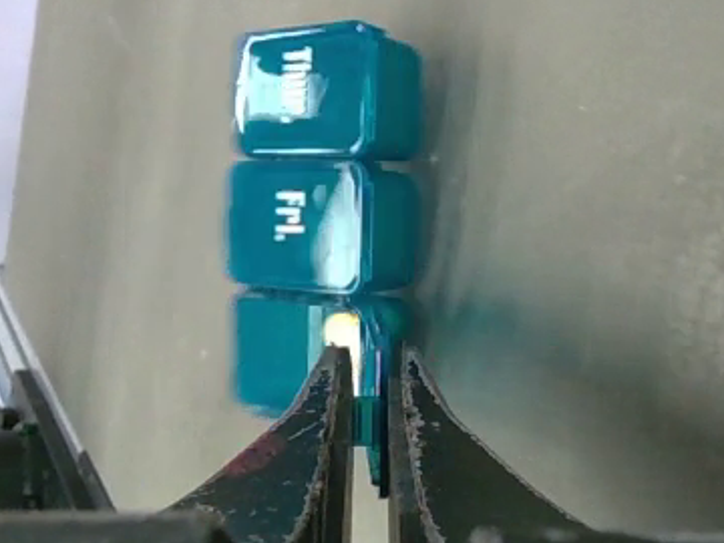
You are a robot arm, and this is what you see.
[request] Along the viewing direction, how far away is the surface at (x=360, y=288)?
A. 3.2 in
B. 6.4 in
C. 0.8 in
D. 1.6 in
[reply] B
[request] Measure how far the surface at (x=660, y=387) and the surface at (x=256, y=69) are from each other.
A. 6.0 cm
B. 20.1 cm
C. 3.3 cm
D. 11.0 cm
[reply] D
